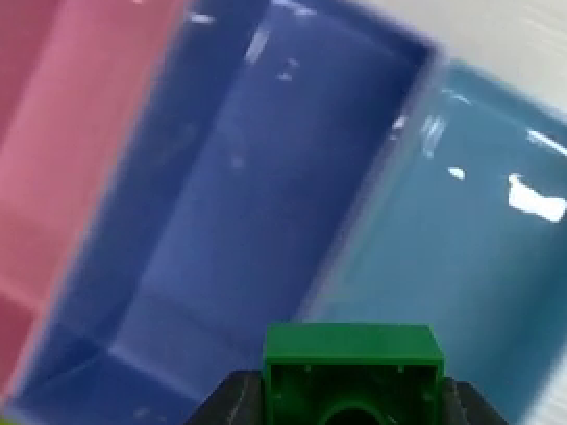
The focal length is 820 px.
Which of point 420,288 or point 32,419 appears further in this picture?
point 420,288

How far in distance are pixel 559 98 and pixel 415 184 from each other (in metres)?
0.061

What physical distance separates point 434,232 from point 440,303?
0.027m

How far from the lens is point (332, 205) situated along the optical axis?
1.033 ft

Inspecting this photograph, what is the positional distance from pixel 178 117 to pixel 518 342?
14.7 cm

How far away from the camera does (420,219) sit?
0.307 m

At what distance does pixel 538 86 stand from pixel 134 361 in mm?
191

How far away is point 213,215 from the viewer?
1.067 feet

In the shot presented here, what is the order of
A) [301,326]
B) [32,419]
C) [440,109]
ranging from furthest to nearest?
[440,109] > [32,419] > [301,326]

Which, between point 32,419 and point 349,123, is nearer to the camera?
point 32,419

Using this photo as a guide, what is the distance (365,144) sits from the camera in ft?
1.018

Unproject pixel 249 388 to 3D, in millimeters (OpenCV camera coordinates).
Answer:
(-5, 28, 131)

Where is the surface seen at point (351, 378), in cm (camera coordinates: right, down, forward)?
(1.2, 2.9, 14.1)

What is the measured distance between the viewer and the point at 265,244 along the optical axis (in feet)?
1.055

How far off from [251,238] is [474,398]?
0.205 metres

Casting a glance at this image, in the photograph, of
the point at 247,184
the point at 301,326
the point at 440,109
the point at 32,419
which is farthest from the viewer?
the point at 247,184

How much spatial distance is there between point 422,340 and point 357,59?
0.186m

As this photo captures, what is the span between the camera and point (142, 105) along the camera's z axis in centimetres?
25.5

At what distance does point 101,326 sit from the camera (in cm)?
31.4

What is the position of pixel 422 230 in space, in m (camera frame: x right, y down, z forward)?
(0.053, 0.007, 0.307)

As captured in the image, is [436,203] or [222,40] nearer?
[222,40]

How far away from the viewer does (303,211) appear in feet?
1.042

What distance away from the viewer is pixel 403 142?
0.787 ft
